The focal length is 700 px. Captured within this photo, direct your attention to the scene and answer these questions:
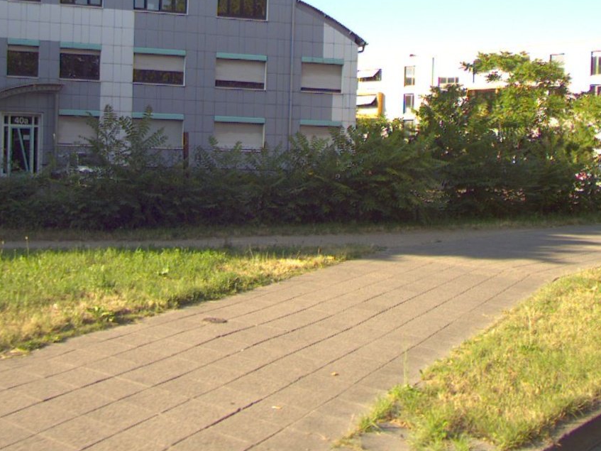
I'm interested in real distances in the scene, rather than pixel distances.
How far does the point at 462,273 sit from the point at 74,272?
460 centimetres

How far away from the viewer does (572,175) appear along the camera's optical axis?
60.3 ft

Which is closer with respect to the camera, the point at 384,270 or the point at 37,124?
the point at 384,270

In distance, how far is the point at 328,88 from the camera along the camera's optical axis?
36888mm

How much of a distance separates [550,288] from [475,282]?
2.44 feet

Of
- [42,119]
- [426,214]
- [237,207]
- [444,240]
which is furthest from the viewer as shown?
[42,119]

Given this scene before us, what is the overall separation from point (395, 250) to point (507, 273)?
70.8 inches

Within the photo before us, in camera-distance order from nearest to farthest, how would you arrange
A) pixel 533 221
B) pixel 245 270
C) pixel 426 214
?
pixel 245 270 < pixel 426 214 < pixel 533 221

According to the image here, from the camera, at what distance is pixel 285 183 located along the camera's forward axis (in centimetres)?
1357

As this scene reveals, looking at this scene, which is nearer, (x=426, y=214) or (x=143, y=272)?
(x=143, y=272)

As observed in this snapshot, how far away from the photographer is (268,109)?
35.6 meters

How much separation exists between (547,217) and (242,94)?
21.2 metres

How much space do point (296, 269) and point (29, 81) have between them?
2613 centimetres

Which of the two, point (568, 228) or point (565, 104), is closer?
point (568, 228)

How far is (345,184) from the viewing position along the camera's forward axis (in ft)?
44.8

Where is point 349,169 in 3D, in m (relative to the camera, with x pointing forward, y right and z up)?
(13.78, 0.89, 1.04)

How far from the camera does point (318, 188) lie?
1380 cm

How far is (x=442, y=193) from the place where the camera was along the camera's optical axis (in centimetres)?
1599

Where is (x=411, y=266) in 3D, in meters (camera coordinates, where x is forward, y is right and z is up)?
(9.22, 1.33, -0.48)

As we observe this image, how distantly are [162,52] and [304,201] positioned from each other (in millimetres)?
21651

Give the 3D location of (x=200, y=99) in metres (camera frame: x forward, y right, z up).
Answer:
(34.06, -4.88, 5.95)

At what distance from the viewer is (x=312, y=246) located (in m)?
10.2

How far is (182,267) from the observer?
305 inches
